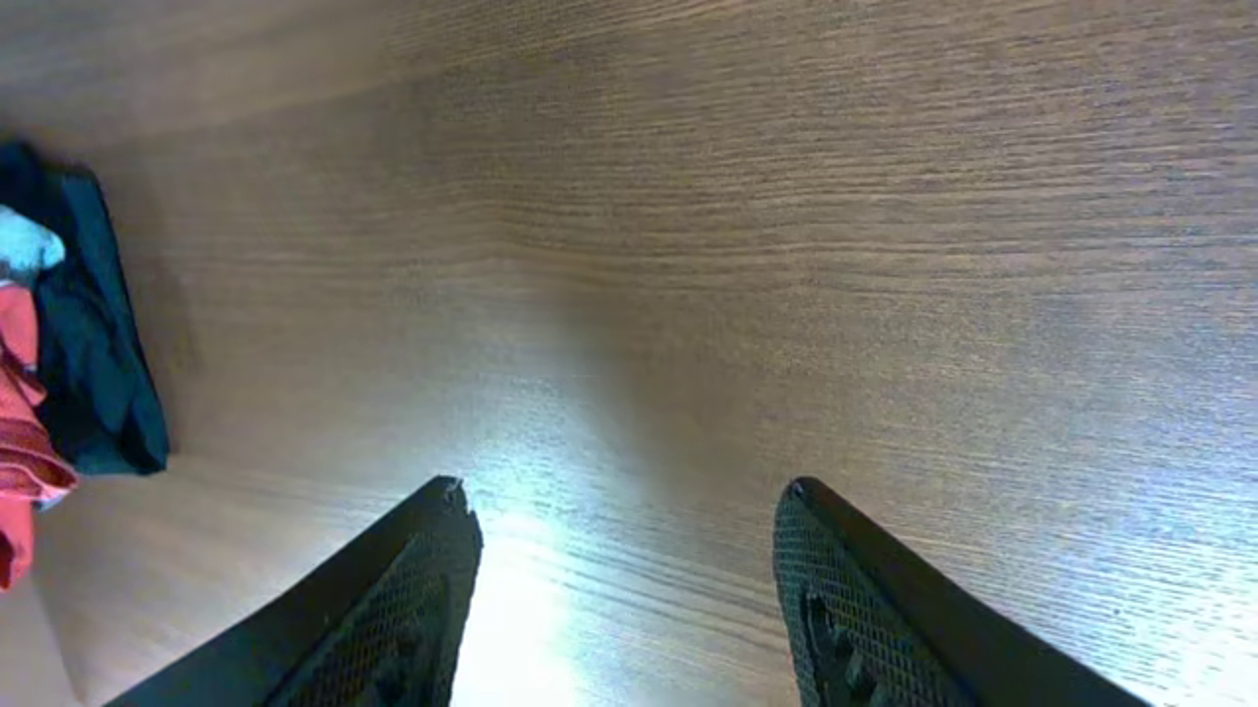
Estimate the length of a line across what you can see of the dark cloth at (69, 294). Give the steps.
Actual size ~ 26.0 cm
Edge pixels: (36, 157), (114, 472)
Size in pixels = sqrt((114 - 36)**2 + (472 - 157)**2) = 325 px
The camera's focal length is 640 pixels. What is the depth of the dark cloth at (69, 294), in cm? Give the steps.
Distance from the camera = focal length * actual size / size in pixels = 640 * 26.0 / 325 = 51.2 cm
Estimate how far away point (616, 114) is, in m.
0.270
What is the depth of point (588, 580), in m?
0.344
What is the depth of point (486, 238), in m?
0.318
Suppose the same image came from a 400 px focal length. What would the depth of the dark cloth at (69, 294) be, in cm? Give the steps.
Distance from the camera = focal length * actual size / size in pixels = 400 * 26.0 / 325 = 32.0 cm
